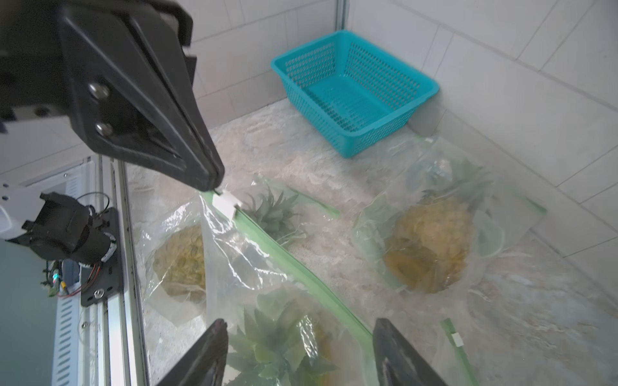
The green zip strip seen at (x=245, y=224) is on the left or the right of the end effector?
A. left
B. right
A

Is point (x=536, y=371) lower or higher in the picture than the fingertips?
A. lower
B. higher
A

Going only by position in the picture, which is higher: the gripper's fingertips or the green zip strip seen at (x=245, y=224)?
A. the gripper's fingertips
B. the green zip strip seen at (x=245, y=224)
B

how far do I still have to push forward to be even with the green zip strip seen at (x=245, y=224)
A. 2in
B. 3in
A

